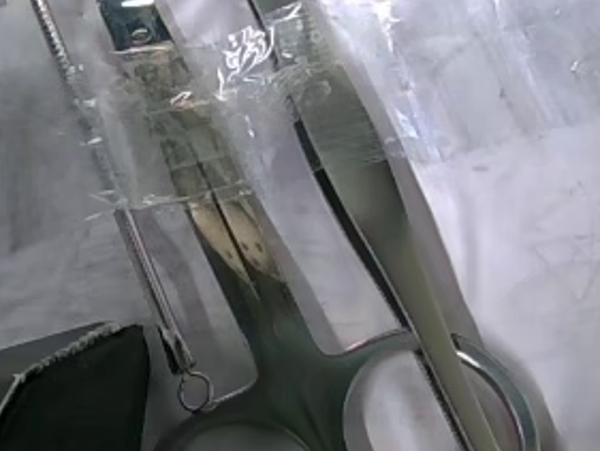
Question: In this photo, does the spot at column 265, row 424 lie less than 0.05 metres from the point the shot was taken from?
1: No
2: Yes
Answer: 1

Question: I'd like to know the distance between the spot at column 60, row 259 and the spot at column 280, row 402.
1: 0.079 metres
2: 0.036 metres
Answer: 2

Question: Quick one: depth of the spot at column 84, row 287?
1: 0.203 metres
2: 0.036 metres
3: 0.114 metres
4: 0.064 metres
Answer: 3

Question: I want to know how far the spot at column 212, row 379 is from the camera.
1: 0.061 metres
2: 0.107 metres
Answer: 2

